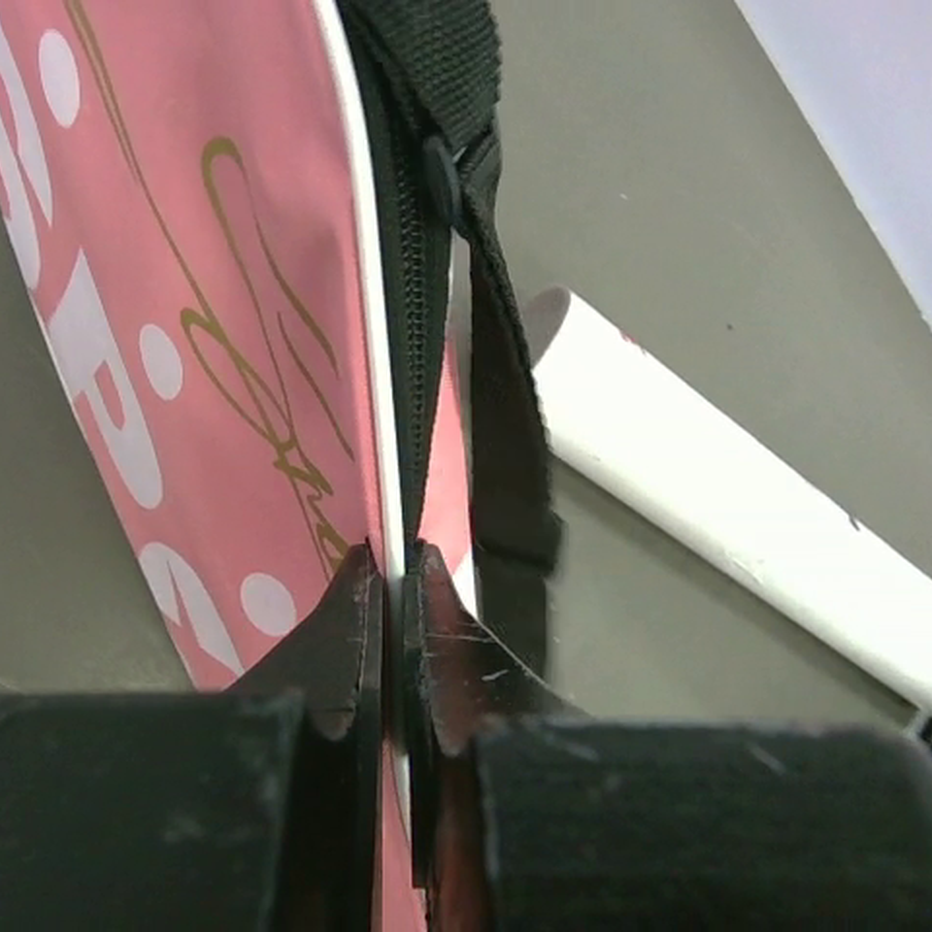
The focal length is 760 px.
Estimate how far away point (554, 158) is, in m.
0.41
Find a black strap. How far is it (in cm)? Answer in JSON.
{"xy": [432, 49], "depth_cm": 11.5}
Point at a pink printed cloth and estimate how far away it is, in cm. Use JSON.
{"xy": [164, 136], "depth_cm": 15.9}
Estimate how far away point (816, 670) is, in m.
0.46
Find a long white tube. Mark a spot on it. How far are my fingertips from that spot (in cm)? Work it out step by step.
Where the fingertips would meet: pixel (397, 564), depth ≈ 14.9 cm
Long white tube: pixel (626, 422), depth ≈ 34.1 cm
Ahead = object depth − fingertip depth = 34.1 − 14.9 = 19.2 cm
Right of the fingertips ≈ 10.4 cm
Down from the fingertips ≈ -3.9 cm
Straight-line distance = √(ahead² + right² + down²) = √(19.2² + 10.4² + (-3.9)²) = 22.2 cm
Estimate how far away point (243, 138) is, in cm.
13.6
